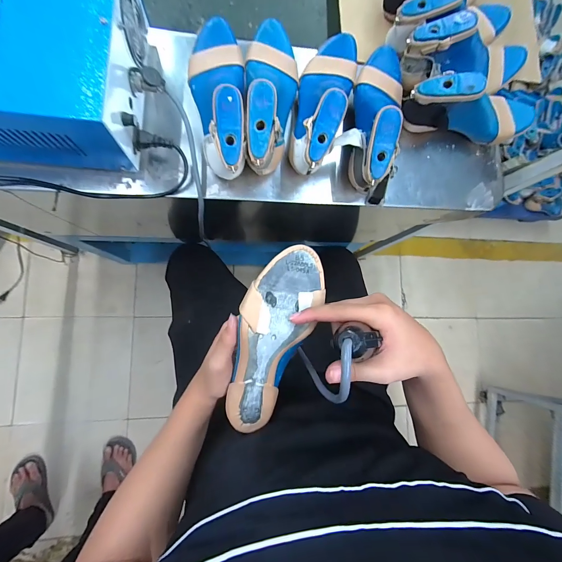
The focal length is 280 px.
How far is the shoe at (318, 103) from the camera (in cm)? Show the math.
Opposite edges: (341, 33), (301, 174)
Physical size parallel to the image plane: about 23.0 cm
Size in the image = sqrt((341 - 301)^2 + (174 - 33)^2) = 147 px
Distance = focal length * physical size / size in the image = 280 * 23.0 / 147 = 43.8 cm
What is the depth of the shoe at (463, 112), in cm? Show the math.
Opposite edges: (406, 98), (534, 121)
Physical size parallel to the image plane: about 22.4 cm
Size in the image = sqrt((534 - 406)^2 + (121 - 98)^2) = 130 px
Distance = focal length * physical size / size in the image = 280 * 22.4 / 130 = 48.2 cm
